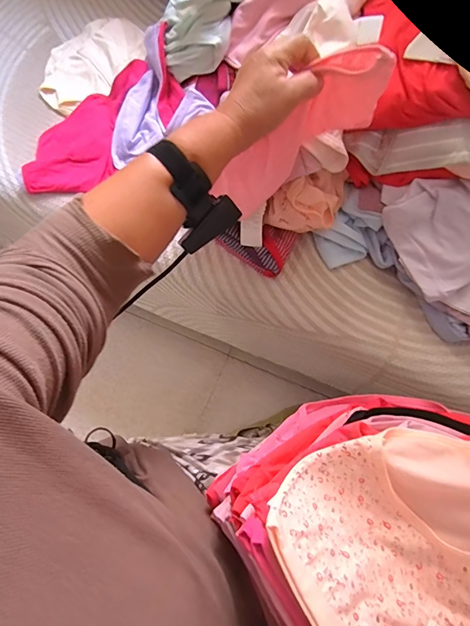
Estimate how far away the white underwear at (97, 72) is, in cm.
69.6
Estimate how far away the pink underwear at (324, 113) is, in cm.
45.3
